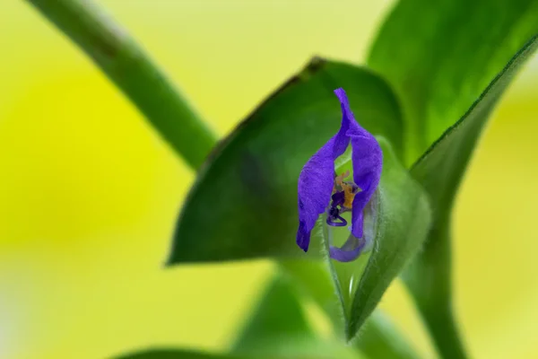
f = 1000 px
For the green leaf seen at (x=274, y=165), the width is 15 millimetres.
Measured from the camera, the purple petal seen at (x=318, y=182) is 90 millimetres away.
From the viewpoint of this photo, the green leaf seen at (x=274, y=165) is 106 millimetres away.
